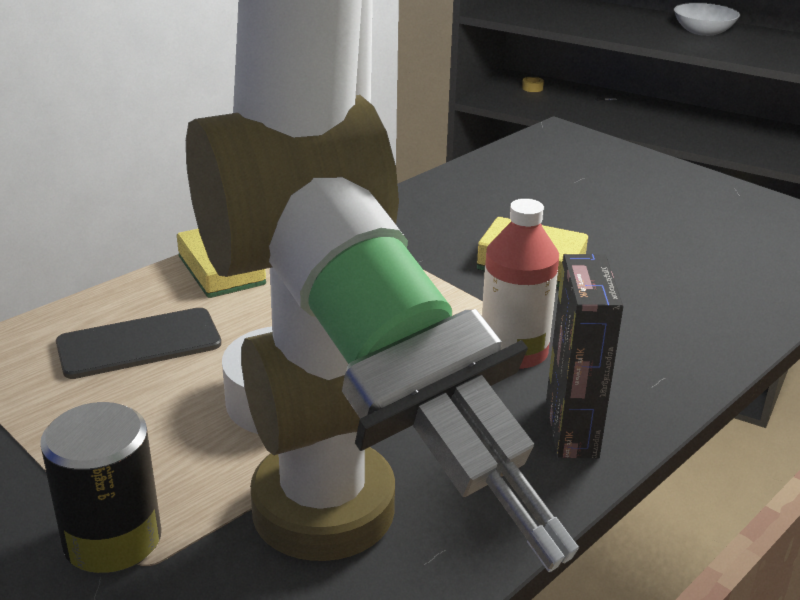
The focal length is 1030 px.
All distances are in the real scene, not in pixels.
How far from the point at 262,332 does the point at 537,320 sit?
0.259 metres

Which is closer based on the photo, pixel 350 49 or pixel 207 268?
pixel 350 49

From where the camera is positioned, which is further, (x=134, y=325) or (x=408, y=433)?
(x=134, y=325)

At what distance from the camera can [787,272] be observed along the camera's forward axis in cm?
117.2

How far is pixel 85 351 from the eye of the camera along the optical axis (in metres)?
0.997

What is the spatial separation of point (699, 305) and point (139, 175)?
31.60 inches

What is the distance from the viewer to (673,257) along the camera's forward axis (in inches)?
47.12

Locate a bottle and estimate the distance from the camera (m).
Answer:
[522, 282], 0.948 m

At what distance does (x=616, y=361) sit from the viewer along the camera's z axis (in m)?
1.016

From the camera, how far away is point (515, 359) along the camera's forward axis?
0.515 metres

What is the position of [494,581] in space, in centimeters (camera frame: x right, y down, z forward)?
(7.1, 21.1, 77.0)

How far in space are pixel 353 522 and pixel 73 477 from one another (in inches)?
8.05

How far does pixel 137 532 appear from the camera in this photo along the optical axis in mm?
757

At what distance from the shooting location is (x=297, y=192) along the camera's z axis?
0.529m

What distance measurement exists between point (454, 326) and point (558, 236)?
2.203 feet

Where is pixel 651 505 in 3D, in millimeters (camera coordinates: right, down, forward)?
(501, 409, 2047)

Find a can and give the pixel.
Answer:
(102, 486)

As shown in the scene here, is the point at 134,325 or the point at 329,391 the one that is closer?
the point at 329,391

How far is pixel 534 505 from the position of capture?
471 mm
